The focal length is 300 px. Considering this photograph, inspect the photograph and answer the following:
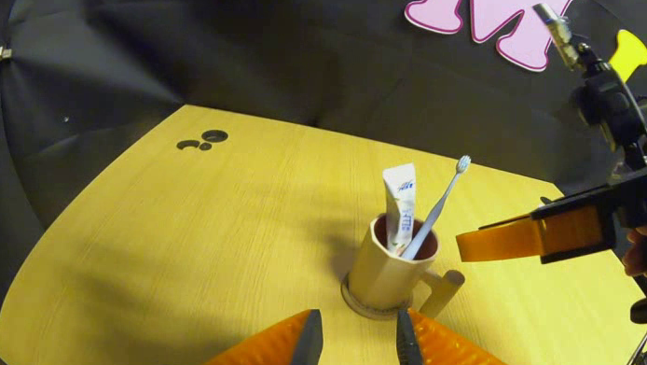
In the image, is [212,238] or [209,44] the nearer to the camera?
[212,238]

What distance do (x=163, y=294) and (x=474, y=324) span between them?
36.0 cm

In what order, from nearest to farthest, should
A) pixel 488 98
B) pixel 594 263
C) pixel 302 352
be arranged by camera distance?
pixel 302 352
pixel 594 263
pixel 488 98

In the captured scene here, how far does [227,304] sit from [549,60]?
2.556ft

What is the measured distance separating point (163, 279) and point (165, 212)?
4.71 inches

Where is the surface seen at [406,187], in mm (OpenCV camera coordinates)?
(80, 5, 281)

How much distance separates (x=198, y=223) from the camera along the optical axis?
0.365 m

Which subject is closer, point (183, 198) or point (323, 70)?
point (183, 198)

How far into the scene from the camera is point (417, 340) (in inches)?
4.21

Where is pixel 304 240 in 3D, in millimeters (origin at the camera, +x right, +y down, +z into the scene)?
(-26, 85, 383)

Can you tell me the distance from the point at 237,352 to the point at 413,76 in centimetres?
60.6

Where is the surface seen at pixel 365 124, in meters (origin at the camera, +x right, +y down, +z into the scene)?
(0.096, -0.152, 0.671)

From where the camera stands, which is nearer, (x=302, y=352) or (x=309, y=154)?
(x=302, y=352)

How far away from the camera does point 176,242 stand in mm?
330

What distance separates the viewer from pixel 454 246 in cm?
42.4

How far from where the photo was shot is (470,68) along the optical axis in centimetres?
52.8

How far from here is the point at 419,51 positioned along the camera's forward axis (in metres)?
0.518

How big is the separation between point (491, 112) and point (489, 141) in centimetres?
9.6

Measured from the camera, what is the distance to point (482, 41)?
1.565ft

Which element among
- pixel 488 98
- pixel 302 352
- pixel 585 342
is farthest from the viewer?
pixel 488 98

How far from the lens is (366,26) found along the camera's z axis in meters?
0.489

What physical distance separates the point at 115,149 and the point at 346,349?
2.190ft

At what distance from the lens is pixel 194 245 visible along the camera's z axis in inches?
13.14
